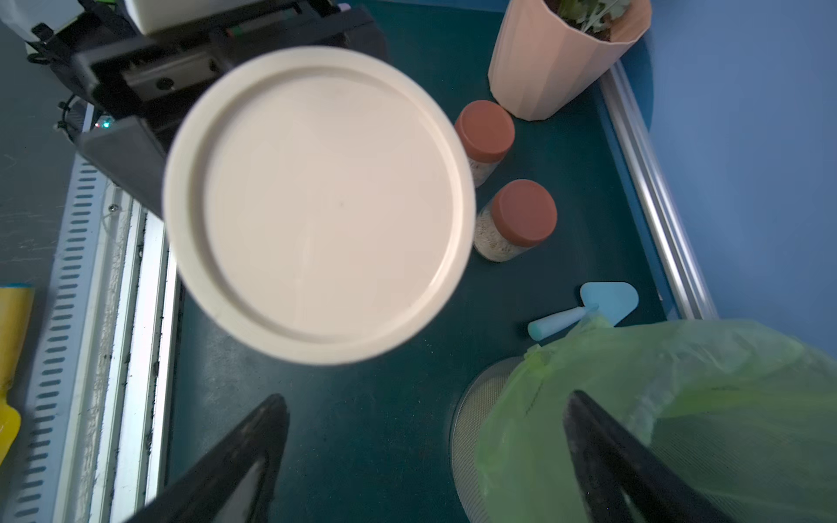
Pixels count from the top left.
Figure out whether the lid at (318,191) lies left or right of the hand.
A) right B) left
B)
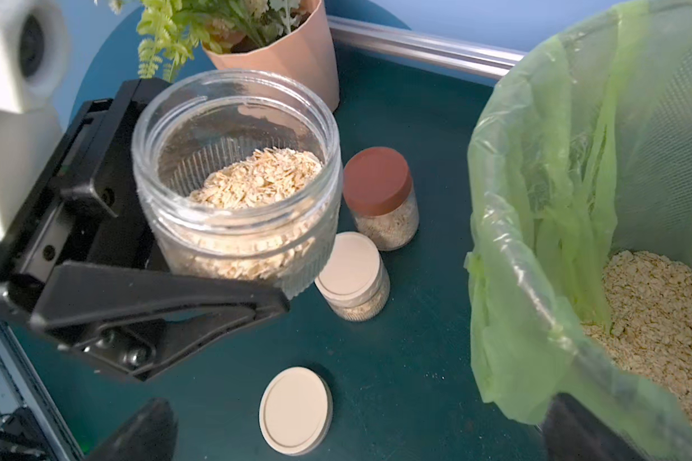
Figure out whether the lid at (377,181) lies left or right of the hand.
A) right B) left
A)
